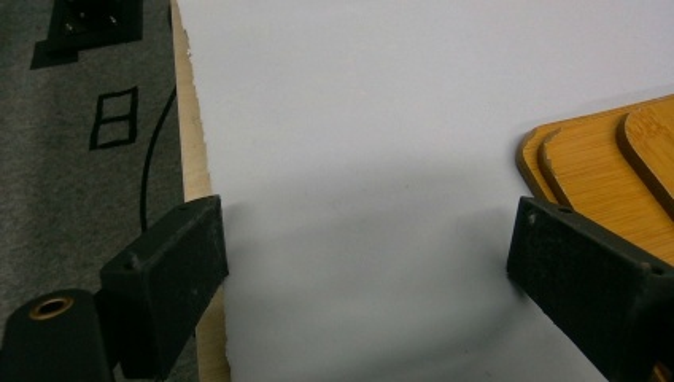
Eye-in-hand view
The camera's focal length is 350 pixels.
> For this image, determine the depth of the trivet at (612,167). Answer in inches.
4.2 in
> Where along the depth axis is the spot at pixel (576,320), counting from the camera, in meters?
0.067 m
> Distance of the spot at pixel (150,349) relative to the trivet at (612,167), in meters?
0.133 m
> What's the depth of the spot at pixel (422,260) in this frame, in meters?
0.104 m
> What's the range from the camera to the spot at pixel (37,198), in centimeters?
89.4 cm
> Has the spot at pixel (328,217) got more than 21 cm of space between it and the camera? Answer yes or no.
no
